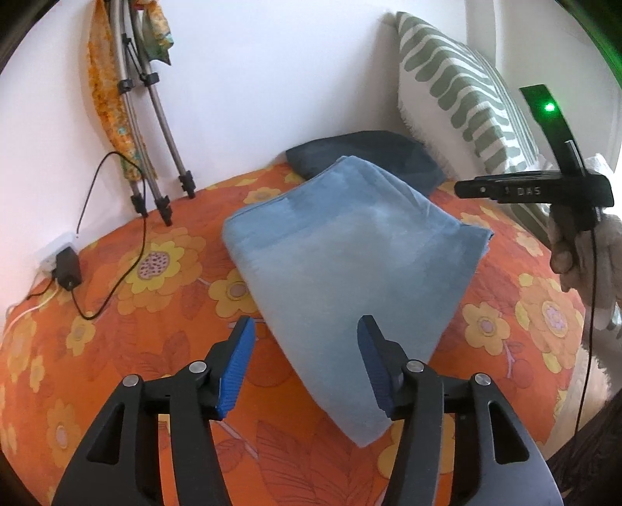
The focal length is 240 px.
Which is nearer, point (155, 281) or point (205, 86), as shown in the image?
point (155, 281)

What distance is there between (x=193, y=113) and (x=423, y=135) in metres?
0.495

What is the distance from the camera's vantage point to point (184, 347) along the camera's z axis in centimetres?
20.3

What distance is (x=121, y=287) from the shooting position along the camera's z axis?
260 millimetres

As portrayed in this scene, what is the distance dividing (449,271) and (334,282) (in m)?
0.114

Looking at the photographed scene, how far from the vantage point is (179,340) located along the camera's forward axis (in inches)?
8.18

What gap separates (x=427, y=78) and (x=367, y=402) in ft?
2.046

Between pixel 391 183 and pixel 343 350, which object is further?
pixel 391 183

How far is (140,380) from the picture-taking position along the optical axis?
6.1cm

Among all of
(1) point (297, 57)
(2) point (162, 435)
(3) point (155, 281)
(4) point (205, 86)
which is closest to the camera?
(2) point (162, 435)

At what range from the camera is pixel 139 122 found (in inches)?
11.26

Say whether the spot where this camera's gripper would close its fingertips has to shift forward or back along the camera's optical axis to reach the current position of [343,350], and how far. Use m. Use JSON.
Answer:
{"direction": "forward", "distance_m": 0.038}

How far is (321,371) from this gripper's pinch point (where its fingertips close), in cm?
5.8

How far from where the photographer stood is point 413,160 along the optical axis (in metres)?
0.383

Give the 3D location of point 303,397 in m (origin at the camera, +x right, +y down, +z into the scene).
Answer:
(-0.003, 0.112, 0.169)

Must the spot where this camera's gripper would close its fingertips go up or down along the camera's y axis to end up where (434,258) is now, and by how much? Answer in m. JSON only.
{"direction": "up", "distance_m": 0.035}

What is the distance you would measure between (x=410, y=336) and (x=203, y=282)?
228mm

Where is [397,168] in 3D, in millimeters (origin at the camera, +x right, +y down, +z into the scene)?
(163, -161, 385)

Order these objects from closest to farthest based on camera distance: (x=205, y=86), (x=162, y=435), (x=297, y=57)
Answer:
(x=162, y=435) < (x=205, y=86) < (x=297, y=57)

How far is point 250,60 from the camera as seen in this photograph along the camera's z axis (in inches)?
12.73

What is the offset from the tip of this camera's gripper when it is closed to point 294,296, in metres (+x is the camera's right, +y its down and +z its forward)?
(-0.011, -0.002, 0.077)

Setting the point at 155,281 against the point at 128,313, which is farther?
the point at 155,281

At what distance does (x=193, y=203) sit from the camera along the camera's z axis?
0.400 meters

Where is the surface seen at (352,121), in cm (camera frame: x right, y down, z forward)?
(11.4, -34.4, 52.4)

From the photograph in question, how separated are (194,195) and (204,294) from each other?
25.5cm

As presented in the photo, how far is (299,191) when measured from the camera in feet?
0.995

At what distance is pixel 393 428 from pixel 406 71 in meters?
0.660
